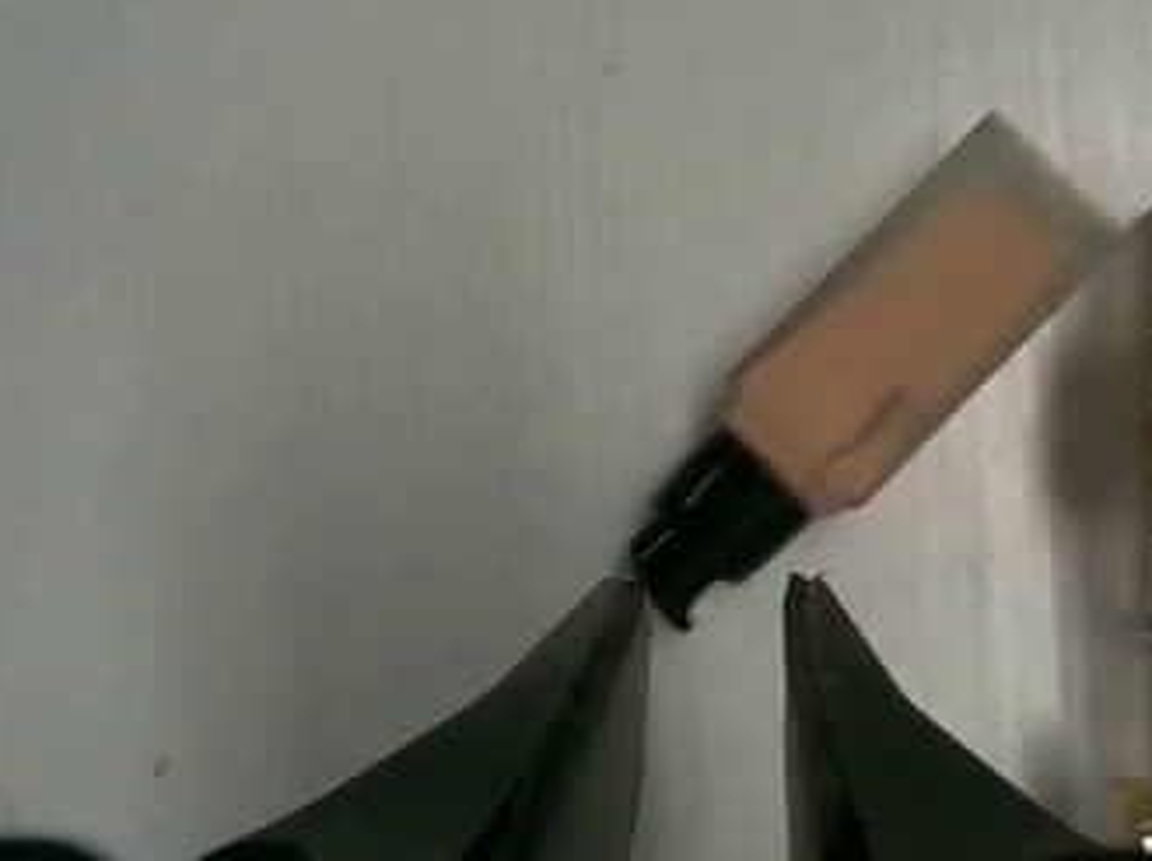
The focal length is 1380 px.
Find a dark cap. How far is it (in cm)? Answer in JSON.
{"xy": [726, 512], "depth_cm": 23.2}
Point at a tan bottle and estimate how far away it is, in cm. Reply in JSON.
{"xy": [975, 257], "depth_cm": 22.7}
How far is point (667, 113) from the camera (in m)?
0.258
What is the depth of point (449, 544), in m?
0.257
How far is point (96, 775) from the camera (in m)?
0.257
